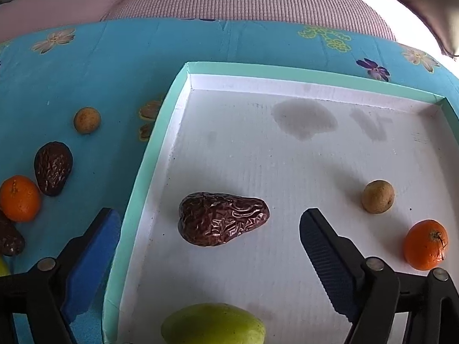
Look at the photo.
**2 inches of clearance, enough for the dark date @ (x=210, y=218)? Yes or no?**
yes

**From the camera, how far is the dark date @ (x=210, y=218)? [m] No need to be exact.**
0.14 metres

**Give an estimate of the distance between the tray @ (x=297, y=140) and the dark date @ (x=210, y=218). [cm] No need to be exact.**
11 centimetres

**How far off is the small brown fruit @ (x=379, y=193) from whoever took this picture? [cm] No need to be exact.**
15 centimetres

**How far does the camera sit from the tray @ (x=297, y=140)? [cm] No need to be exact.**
21 centimetres

